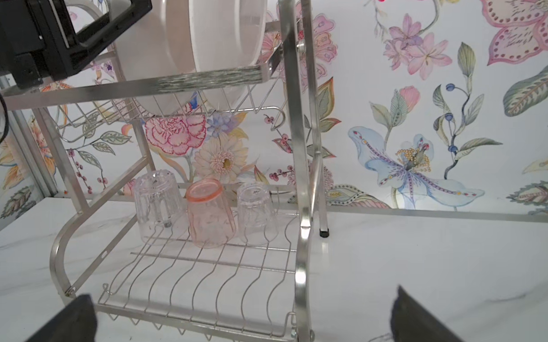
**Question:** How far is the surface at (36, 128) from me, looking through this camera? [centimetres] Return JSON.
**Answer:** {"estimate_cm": 72.7}

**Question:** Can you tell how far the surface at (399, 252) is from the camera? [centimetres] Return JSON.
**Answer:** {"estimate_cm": 49.9}

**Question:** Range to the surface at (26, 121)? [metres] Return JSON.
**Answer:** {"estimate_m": 0.713}

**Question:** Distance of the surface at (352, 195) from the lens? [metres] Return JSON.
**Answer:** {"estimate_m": 0.633}

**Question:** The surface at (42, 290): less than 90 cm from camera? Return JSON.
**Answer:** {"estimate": true}

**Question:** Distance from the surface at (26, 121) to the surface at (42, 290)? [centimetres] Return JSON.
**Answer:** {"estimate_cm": 45.4}

